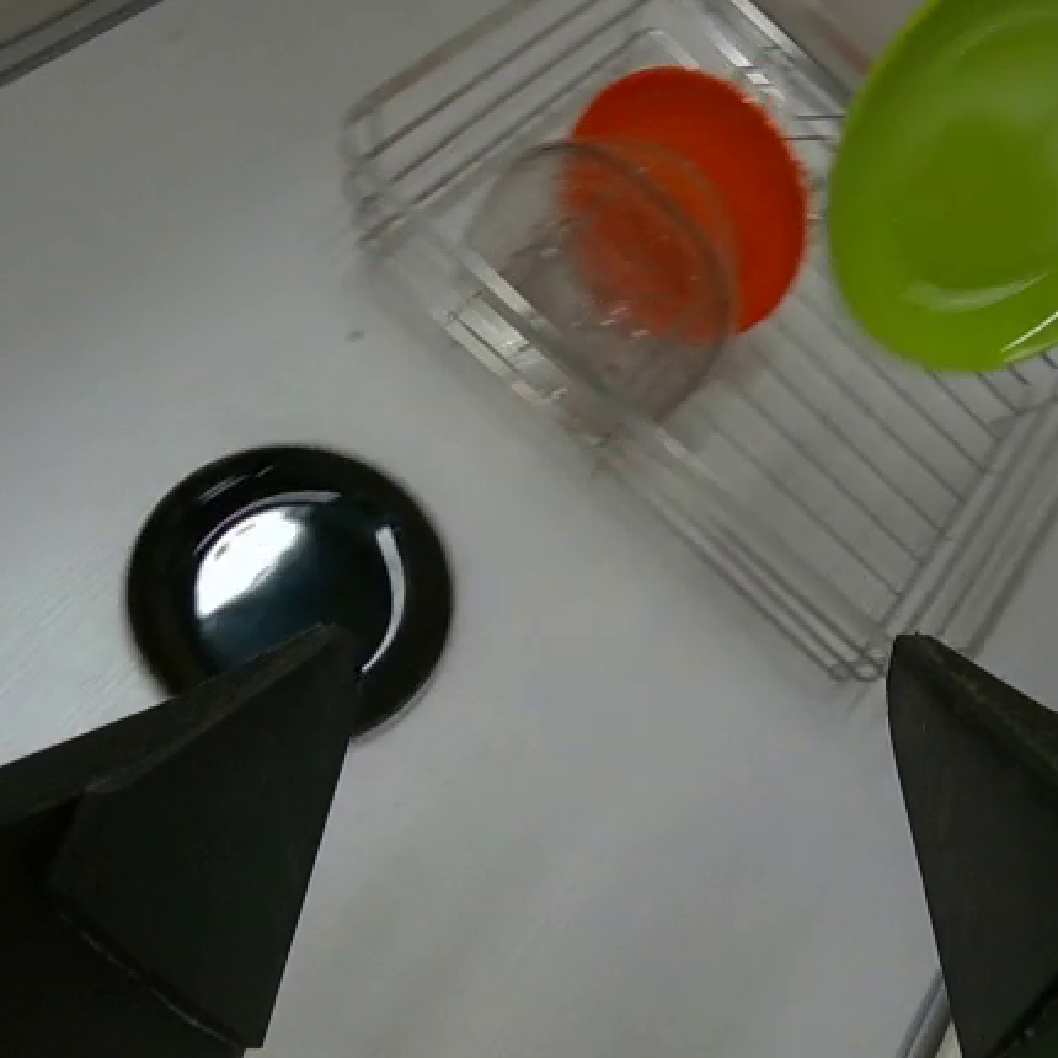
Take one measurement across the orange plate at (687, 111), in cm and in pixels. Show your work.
True size ≈ 13.5 cm
Edges: (628, 75), (796, 271)
Apparent size = √((796 - 628)² + (271 - 75)²) = 258 px
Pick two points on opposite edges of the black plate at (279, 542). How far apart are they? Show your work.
True size ≈ 14.7 cm
Edges: (137, 545), (449, 616)
Apparent size = √((449 - 137)² + (616 - 545)²) = 320 px
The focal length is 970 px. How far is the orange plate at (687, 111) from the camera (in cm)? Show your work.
Distance = focal length · true size / apparent size = 970 · 13.5 / 258 = 50.8 cm
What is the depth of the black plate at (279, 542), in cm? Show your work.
Distance = focal length · true size / apparent size = 970 · 14.7 / 320 = 44.6 cm
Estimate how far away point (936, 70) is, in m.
0.311
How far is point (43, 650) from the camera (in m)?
0.431
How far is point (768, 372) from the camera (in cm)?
62.8
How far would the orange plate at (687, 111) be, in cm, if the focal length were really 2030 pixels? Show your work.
Distance = focal length · true size / apparent size = 2030 · 13.5 / 258 = 106.2 cm
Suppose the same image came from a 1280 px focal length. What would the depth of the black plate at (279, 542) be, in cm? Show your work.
Distance = focal length · true size / apparent size = 1280 · 14.7 / 320 = 58.8 cm
